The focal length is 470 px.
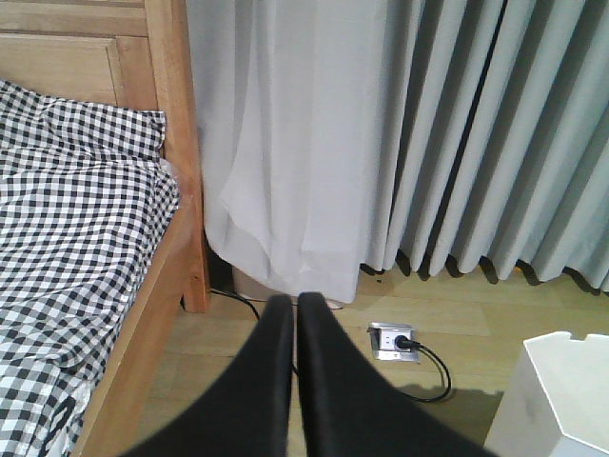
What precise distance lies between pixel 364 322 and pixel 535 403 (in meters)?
0.709

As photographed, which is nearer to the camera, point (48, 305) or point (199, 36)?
point (48, 305)

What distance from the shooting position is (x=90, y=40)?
919mm

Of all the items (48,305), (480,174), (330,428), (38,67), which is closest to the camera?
(330,428)

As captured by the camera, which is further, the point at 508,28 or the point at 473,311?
the point at 473,311

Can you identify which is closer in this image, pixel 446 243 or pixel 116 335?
pixel 116 335

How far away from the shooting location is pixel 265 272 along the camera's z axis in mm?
1221

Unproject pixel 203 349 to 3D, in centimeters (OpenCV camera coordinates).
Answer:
(-23.8, 36.7, 123.5)

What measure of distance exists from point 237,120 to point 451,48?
1.692ft

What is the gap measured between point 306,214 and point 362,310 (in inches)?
15.16

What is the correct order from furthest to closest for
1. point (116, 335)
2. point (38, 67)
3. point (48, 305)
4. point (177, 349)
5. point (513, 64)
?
point (177, 349), point (513, 64), point (38, 67), point (116, 335), point (48, 305)

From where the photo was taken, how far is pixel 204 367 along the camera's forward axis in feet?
3.911

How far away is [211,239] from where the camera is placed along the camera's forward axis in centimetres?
118.4

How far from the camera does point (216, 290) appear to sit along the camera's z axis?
1.394m

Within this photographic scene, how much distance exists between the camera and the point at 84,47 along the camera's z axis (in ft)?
3.046

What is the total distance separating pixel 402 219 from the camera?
1.356 metres

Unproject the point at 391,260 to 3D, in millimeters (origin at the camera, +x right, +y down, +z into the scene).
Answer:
(297, 158, 1450)

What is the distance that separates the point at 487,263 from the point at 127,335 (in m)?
1.220

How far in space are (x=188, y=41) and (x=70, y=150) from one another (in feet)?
1.077

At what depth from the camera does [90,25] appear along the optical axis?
2.959 ft

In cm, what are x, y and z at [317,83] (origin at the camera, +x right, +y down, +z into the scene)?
(5.0, -27.5, 103.6)

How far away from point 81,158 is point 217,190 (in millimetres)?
339

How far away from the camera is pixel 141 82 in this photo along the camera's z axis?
38.01 inches
